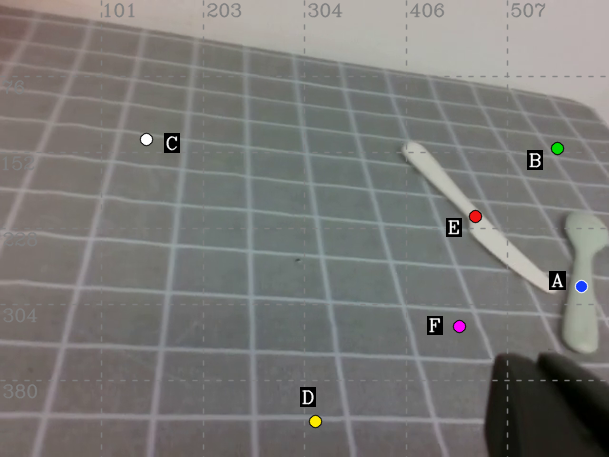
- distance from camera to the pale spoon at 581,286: 45.0 cm
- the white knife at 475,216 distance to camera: 47.9 cm
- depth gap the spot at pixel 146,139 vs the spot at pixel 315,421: 13.8 cm
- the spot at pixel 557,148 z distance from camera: 61.2 cm
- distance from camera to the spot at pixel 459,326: 39.4 cm
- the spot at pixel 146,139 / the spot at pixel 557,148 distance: 42.2 cm
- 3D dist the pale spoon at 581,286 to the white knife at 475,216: 9.6 cm
